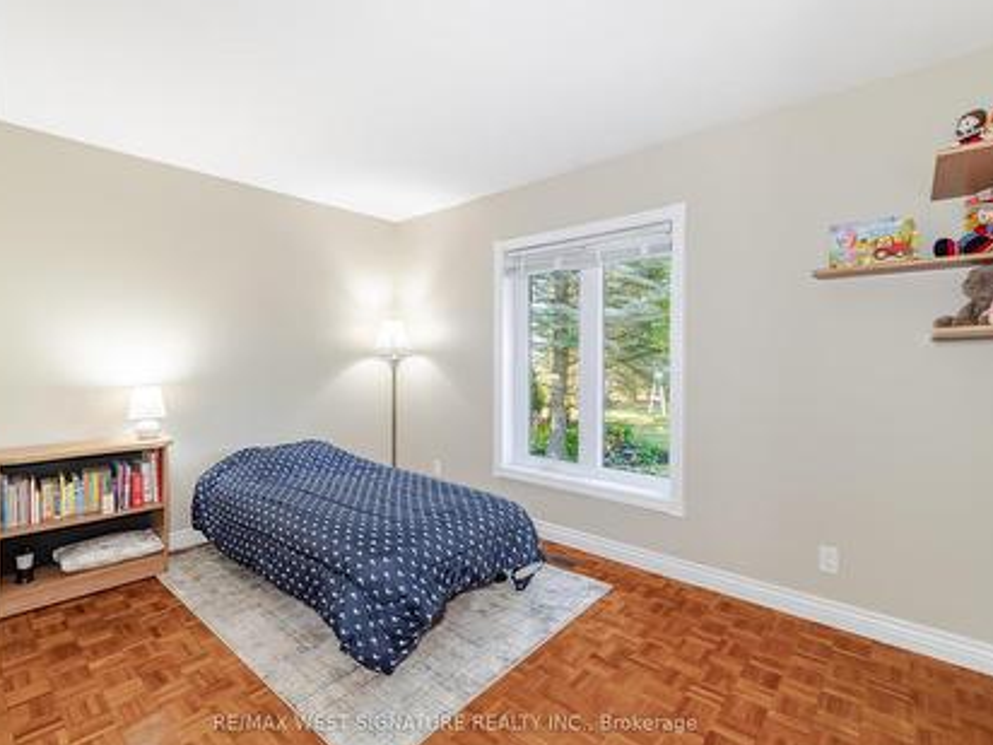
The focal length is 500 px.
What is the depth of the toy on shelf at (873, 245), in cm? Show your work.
Opposite edges: (829, 247), (918, 235)
Actual size ≈ 37.8 cm
Size in pixels = √((918 − 829)² + (247 − 235)²) = 90 px
Distance from the camera = focal length × actual size ÷ size in pixels = 500 × 37.8 ÷ 90 = 210.0 cm
